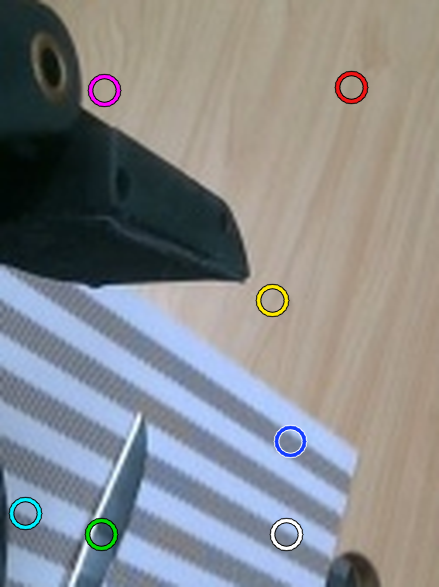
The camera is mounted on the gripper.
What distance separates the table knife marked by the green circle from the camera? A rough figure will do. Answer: about 28 cm
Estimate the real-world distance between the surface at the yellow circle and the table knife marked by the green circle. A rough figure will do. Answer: about 15 cm
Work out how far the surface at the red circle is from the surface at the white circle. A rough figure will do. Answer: about 26 cm
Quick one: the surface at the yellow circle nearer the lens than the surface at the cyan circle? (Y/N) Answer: N
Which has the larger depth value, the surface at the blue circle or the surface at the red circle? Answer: the surface at the red circle
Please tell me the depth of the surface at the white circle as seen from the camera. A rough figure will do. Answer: about 35 cm
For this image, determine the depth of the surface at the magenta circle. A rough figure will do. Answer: about 34 cm
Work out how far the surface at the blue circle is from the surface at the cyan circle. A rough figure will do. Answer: about 14 cm
